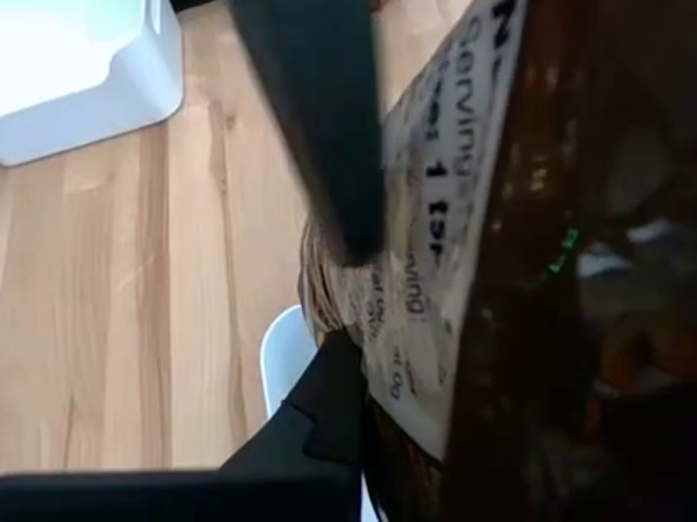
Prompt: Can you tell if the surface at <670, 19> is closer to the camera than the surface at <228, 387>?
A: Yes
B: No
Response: A

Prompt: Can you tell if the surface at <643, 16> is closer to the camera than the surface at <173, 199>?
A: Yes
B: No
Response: A

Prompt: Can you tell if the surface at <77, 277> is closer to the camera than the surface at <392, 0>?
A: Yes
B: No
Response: A

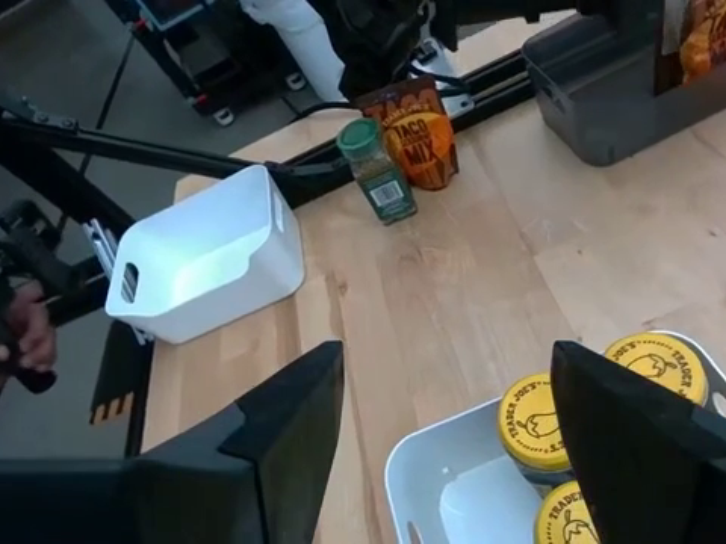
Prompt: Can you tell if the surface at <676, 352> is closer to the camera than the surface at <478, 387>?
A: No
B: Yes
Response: B

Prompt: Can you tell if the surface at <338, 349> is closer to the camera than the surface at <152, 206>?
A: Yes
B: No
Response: A

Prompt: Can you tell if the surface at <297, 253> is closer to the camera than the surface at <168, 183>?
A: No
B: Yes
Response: B

